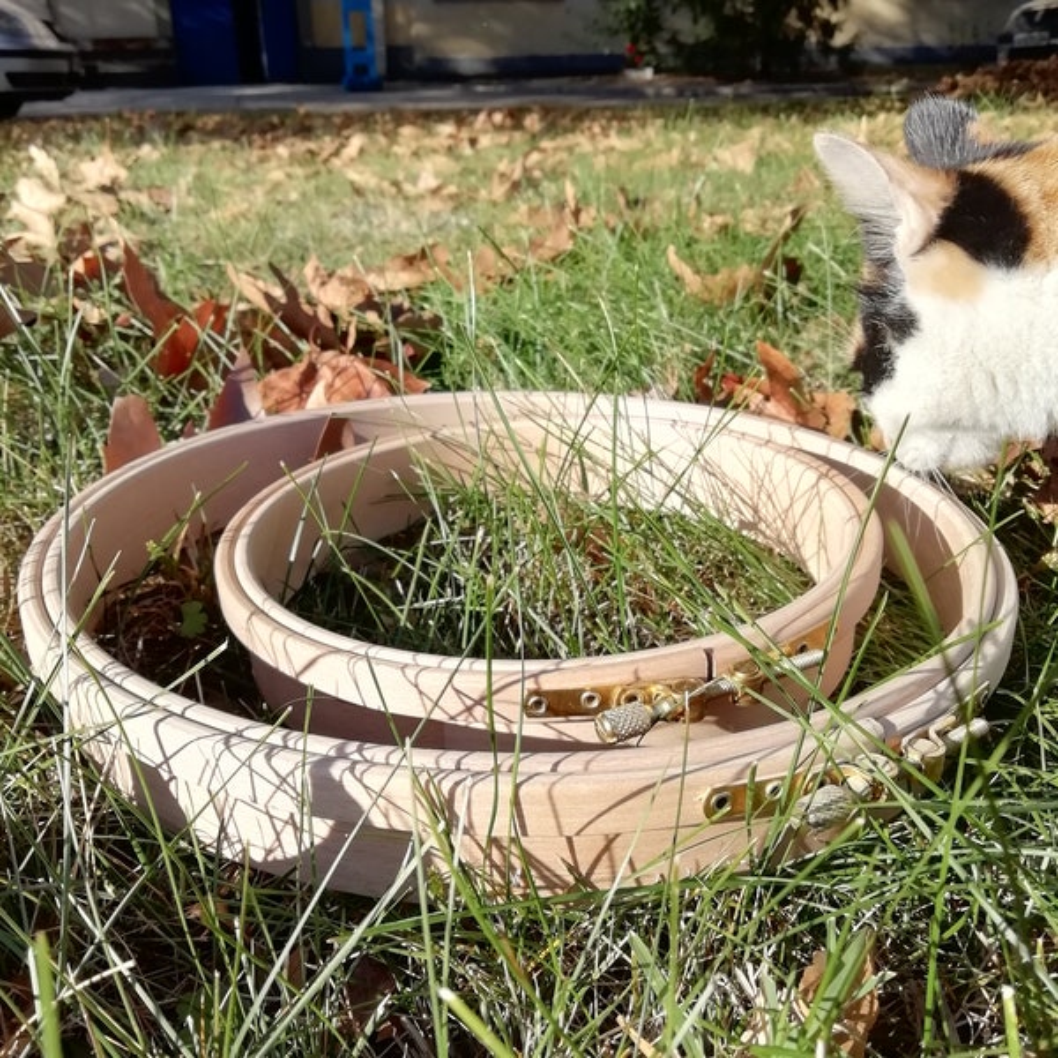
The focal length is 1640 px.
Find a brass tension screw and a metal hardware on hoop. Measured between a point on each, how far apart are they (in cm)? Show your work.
Brass tension screw: at (678, 702), depth ≈ 39.6 cm
Metal hardware on hoop: at (674, 693), depth ≈ 40.1 cm
Offset in the image plane ≈ 0.2 cm
Depth offset = 40.1 - 39.6 = 0.5 cm
Straight-line distance = √(offset in the image plane² + depth offset²) = √(0.2² + 0.5²) = 0.5 cm
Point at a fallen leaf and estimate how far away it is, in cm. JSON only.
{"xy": [334, 381], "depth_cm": 58.5}
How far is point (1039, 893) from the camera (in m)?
0.357
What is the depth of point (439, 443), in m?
0.534
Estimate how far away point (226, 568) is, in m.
0.452
